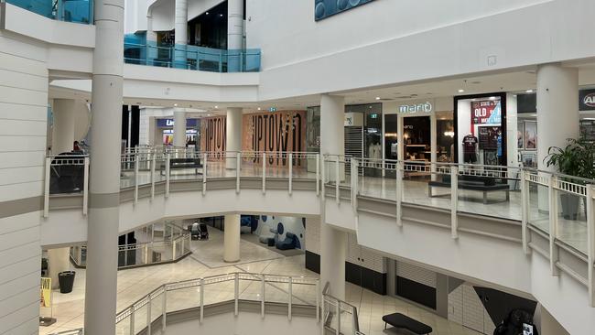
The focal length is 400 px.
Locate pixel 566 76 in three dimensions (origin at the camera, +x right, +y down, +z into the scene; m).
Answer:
(4.80, -1.63, 7.18)

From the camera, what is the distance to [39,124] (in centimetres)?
736

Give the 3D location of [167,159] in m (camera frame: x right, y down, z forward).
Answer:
(-3.69, -0.22, 11.45)

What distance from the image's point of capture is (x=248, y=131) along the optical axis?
24375 millimetres

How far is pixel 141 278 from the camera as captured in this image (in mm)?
15242

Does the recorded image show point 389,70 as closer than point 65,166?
No

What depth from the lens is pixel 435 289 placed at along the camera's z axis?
14172 mm

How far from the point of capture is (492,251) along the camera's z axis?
6500 mm

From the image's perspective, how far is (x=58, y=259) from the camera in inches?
589

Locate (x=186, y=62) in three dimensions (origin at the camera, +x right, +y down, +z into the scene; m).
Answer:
(-4.32, -4.07, 15.59)

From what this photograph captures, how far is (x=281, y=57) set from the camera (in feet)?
48.0

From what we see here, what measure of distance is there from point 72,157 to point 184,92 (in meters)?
8.28

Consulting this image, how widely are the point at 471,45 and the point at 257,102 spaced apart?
919cm

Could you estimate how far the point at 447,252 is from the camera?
23.7 feet

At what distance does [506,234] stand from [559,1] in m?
4.25

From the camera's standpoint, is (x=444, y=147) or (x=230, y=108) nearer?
(x=444, y=147)

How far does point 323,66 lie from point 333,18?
1442 millimetres

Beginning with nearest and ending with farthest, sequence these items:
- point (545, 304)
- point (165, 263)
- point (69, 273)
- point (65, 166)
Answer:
point (545, 304), point (65, 166), point (69, 273), point (165, 263)

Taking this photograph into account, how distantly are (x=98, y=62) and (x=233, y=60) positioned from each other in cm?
863

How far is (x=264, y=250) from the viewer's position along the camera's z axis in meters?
20.7

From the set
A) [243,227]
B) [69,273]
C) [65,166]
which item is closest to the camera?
[65,166]

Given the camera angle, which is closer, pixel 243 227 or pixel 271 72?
pixel 271 72

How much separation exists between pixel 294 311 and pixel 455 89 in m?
8.06
